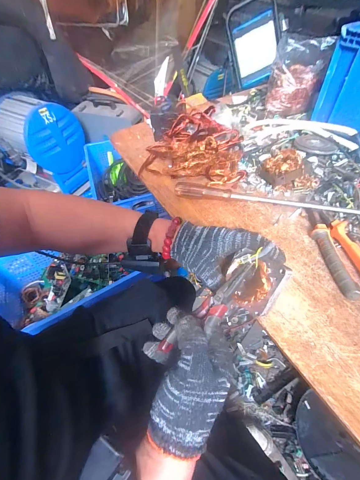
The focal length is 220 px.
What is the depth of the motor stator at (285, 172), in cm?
42.8
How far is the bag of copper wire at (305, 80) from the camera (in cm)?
54.7
